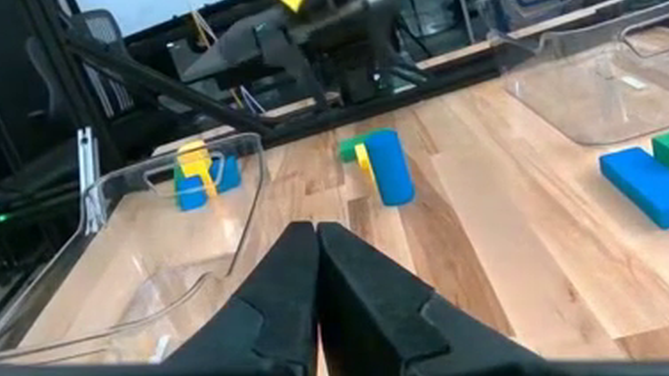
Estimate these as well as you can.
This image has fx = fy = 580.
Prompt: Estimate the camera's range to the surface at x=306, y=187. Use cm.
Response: Approx. 62.6 cm

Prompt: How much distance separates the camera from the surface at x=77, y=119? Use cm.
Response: Approx. 73.5 cm

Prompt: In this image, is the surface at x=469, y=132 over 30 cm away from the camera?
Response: Yes

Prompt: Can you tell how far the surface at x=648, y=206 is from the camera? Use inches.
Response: Approx. 15.8 in

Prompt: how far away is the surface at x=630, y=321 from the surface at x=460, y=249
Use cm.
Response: Approx. 12.8 cm

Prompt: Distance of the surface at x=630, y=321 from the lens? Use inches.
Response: Approx. 13.1 in

